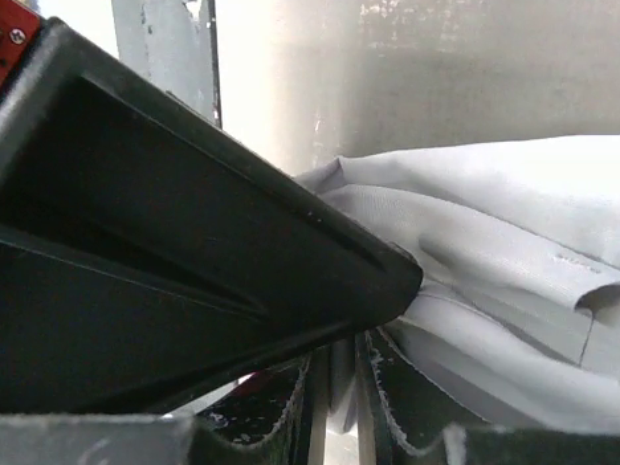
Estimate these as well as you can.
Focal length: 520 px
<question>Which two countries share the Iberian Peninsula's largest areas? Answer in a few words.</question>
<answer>Spain and Portugal</answer>
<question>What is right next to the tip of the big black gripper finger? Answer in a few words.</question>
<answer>Pale, crumpled fabric</answer>
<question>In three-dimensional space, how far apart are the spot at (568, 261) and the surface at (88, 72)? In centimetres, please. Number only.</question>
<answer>8.5</answer>
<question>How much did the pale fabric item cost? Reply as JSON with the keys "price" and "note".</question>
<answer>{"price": null, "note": "The photo doesn't show what it cost, so I can't tell."}</answer>
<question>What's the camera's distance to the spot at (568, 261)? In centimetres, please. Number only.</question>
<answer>9.3</answer>
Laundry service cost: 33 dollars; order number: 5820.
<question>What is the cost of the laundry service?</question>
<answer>The laundry service costs 33 dollars.</answer>
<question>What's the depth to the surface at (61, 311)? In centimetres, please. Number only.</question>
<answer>8.3</answer>
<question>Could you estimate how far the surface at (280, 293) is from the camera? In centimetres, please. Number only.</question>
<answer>9.6</answer>
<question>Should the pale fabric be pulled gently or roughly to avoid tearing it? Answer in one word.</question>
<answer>Gently</answer>
